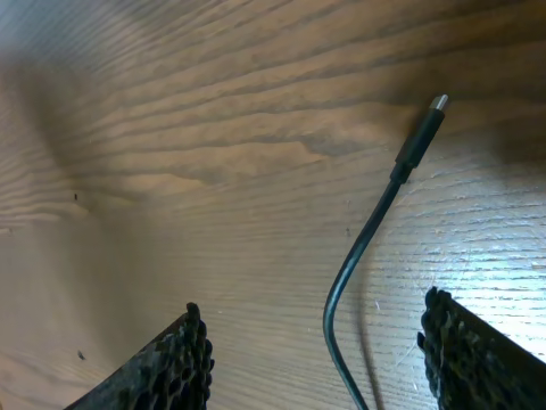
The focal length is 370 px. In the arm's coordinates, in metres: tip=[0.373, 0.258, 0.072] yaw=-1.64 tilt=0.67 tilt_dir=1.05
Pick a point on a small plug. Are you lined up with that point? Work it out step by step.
Small plug: pixel (421, 131)
Spot straight below the gripper: (412, 260)
Gap right in the image ~ 0.004 m
Gap up in the image ~ 0.054 m
Image right, in the arm's axes = (cos(yaw), sin(yaw)) = (cos(-1.64), sin(-1.64)) = (-0.069, -0.998)
Image up, in the arm's axes = (-sin(yaw), cos(yaw)) = (0.998, -0.069)
Move = gap right * image right + gap up * image up = 0.004 * (-0.069, -0.998) + 0.054 * (0.998, -0.069) = (0.054, -0.008) m
Target = tip + move = (0.373, 0.258) + (0.054, -0.008) = (0.427, 0.250) m
Distance to move = sqrt(0.054**2 + (-0.008)**2) = 0.055 m
Lined up (within 0.02 m)? 0.055 >= 0.02, so no
